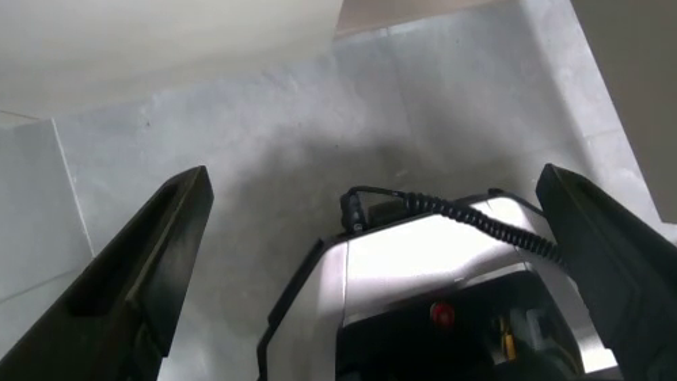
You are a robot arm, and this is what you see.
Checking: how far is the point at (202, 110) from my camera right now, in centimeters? Approx. 69.5 cm.
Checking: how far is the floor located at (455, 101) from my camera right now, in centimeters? Approx. 72.4 cm.
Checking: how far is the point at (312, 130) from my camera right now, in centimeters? Approx. 71.9 cm.
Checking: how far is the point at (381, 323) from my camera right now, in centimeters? Approx. 52.8 cm.
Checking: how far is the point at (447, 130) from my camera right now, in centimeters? Approx. 73.1 cm.
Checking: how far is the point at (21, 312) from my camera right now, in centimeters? Approx. 50.6 cm.
